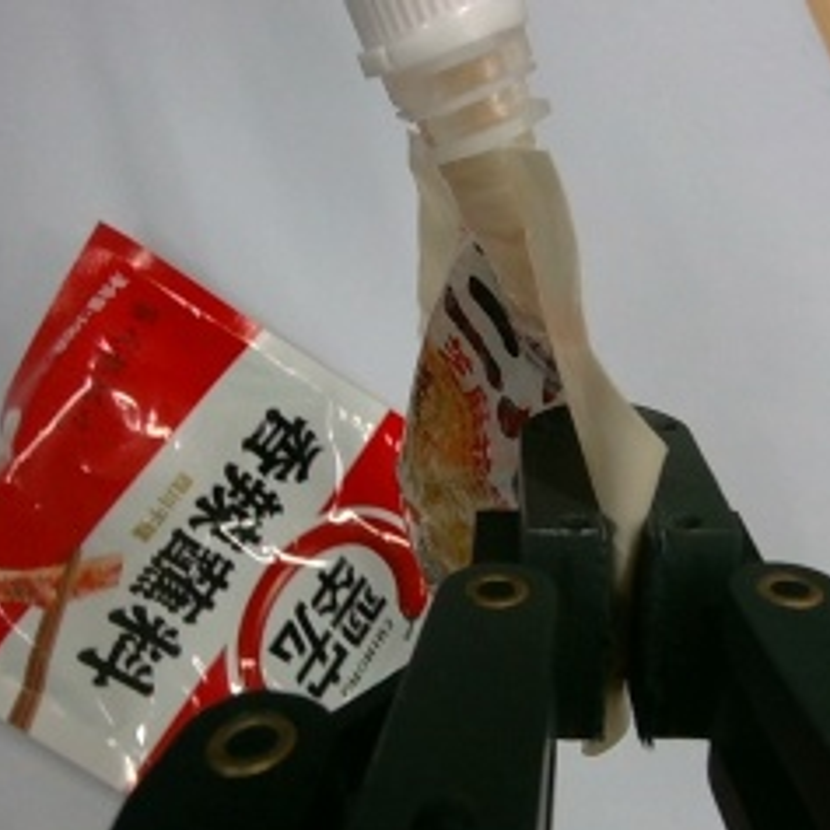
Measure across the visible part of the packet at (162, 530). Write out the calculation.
Real span ~ 15.4 cm
Opposite edges: (30, 733), (285, 343)
Span in the image = sqrt((285 - 30)**2 + (733 - 343)**2) = 466 px
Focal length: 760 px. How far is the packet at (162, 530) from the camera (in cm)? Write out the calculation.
Depth = focal length * real span / span in the image = 760 * 15.4 / 466 = 25.1 cm
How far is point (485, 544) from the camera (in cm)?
8.8
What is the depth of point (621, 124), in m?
0.375
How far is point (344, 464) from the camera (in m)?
0.293
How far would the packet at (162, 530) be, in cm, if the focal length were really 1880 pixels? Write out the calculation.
Depth = focal length * real span / span in the image = 1880 * 15.4 / 466 = 62.1 cm
